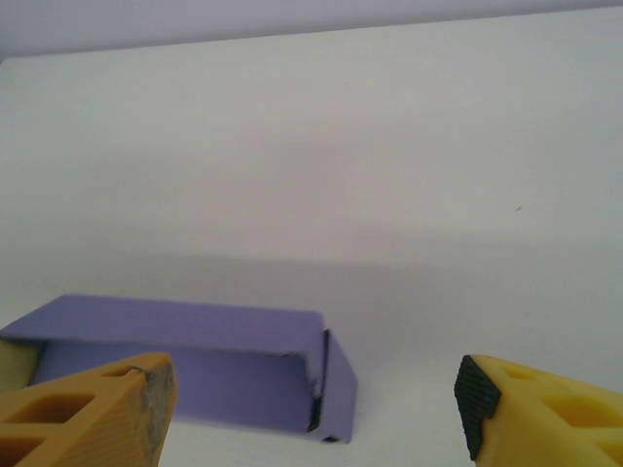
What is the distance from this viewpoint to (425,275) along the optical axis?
282 mm

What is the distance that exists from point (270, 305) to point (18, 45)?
2.116 feet

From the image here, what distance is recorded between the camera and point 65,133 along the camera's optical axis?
0.472m

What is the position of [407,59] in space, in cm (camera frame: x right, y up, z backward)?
(10.4, 19.2, -42.0)

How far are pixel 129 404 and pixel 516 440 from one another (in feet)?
0.241

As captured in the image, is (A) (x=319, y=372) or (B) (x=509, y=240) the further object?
(B) (x=509, y=240)

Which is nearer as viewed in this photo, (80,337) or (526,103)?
(80,337)

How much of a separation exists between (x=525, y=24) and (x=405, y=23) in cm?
13.4

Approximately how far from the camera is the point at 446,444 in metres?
0.223

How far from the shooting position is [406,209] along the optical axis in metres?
0.316

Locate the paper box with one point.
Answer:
(186, 360)

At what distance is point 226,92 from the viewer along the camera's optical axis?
45.2 cm

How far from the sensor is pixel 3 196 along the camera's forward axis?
0.430m

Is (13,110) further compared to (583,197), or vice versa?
(13,110)

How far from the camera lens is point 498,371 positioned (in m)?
0.080

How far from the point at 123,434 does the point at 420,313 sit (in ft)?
0.741

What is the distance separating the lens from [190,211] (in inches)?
14.21

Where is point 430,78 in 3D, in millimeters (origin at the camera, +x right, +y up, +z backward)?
(123, 162, -396)
